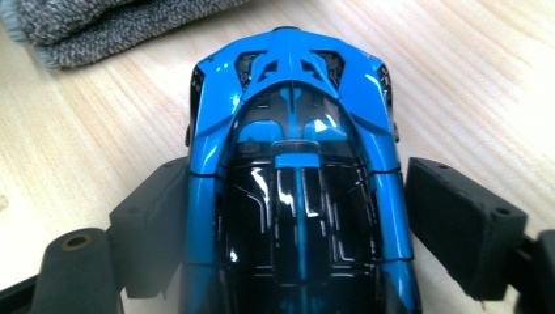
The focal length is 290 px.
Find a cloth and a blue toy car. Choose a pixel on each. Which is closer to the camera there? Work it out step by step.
Cloth: pixel (77, 30), depth ≈ 11.8 cm
Blue toy car: pixel (299, 246), depth ≈ 6.9 cm
Depths: 6.9 < 11.8
Answer: blue toy car
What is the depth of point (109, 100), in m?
0.120
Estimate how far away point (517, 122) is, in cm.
11.5
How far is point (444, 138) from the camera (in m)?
0.113
